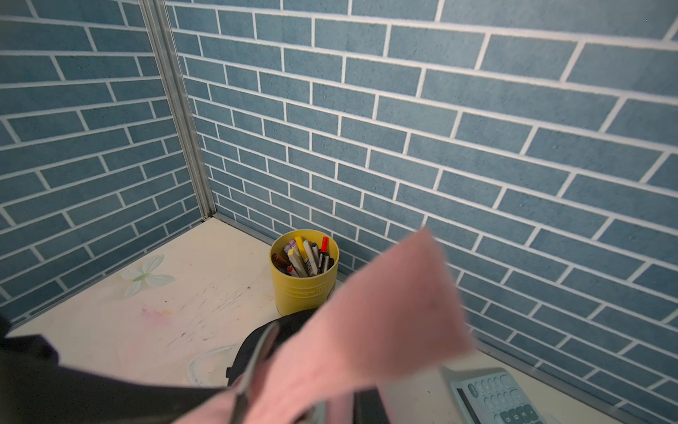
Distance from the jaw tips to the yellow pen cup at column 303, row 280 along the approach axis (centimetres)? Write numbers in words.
twenty-two centimetres

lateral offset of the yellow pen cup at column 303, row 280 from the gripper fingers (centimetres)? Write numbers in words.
left six centimetres

